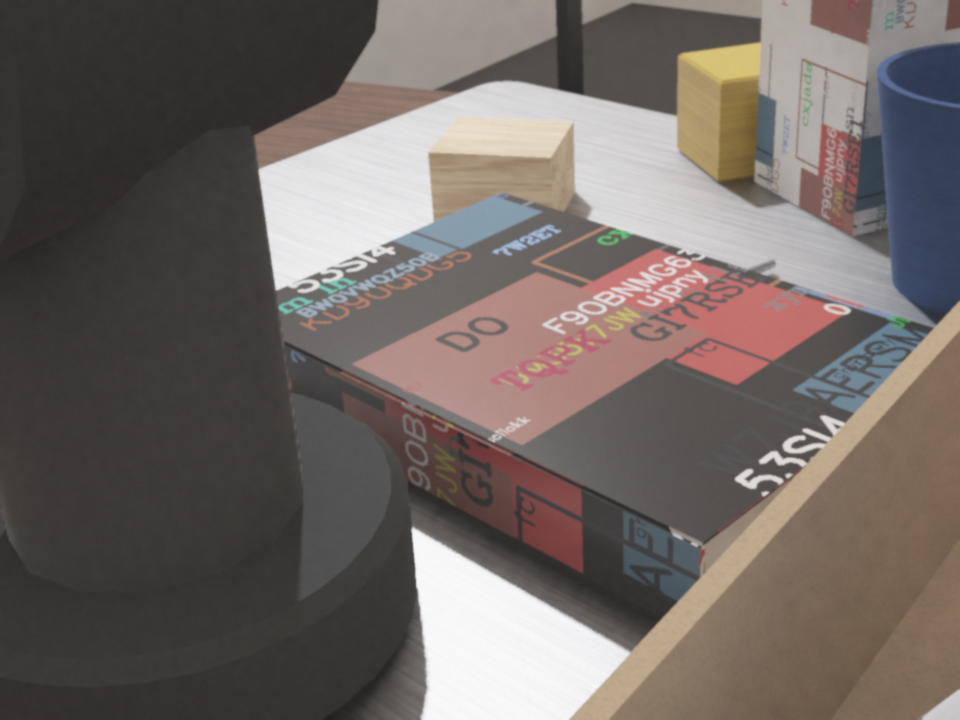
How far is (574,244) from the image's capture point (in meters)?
0.466

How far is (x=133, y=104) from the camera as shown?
234mm

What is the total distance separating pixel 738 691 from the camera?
0.792 ft

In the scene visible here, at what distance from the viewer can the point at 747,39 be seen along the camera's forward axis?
4042mm

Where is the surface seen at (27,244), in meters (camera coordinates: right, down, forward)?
(-0.081, -0.021, 0.238)

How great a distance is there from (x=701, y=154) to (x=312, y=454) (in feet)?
1.017

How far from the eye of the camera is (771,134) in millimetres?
559

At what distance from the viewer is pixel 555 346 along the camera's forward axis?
0.401 meters

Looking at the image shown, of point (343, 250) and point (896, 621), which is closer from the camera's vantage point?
point (896, 621)

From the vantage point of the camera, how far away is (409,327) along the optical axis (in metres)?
0.417

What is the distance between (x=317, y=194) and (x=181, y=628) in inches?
13.35

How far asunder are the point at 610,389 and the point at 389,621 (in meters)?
0.100

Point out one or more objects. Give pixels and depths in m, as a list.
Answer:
- book (587, 382): 0.381 m

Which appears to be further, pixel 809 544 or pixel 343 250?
pixel 343 250

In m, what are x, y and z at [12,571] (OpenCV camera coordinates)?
(-0.107, 0.048, 0.306)

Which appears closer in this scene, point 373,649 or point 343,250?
point 373,649

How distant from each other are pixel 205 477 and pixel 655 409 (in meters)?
0.133

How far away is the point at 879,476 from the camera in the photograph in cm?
27.7
